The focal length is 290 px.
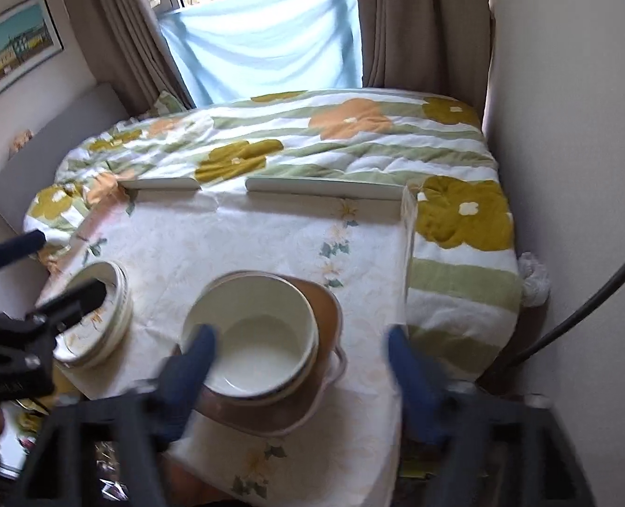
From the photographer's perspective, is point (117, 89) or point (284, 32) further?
point (117, 89)

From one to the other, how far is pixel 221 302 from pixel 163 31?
1702 millimetres

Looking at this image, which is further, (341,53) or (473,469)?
(341,53)

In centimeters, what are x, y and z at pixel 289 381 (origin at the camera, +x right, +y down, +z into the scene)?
(-1.5, 8.3, 17.3)

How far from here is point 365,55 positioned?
98.1 cm

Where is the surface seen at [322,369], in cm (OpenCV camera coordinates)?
(0.7, 8.1, 19.0)

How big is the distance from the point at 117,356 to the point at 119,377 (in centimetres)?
3.0

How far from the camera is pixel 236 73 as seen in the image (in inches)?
50.88

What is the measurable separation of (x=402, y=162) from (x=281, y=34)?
38.88 inches

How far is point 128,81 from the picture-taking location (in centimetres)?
122.2

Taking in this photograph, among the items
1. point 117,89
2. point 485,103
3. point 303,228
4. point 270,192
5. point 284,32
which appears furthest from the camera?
point 117,89

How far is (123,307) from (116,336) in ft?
0.126

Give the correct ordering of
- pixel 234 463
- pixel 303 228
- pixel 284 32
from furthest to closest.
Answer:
1. pixel 284 32
2. pixel 303 228
3. pixel 234 463

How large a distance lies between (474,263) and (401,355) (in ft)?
1.470

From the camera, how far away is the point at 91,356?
9.83 inches

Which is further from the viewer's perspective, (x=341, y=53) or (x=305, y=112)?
(x=341, y=53)

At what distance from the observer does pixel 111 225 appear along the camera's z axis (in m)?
0.470

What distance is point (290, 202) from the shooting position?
39.5 cm

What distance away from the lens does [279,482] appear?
0.600 feet

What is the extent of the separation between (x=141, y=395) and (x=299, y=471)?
0.628ft

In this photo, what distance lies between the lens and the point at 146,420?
58 mm

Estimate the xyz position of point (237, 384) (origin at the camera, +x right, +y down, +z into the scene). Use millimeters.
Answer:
(-61, 108, 214)

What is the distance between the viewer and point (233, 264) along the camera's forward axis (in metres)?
0.346
